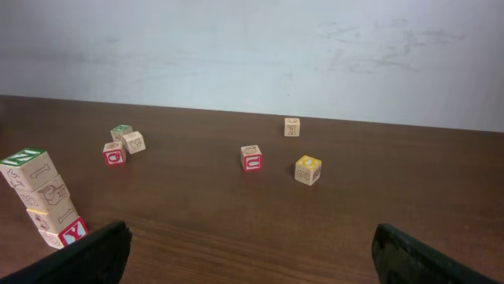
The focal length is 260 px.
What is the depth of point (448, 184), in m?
0.386
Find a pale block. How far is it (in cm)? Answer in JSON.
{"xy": [28, 170], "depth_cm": 24.4}
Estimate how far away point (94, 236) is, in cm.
7.7
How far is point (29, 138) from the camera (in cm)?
54.9
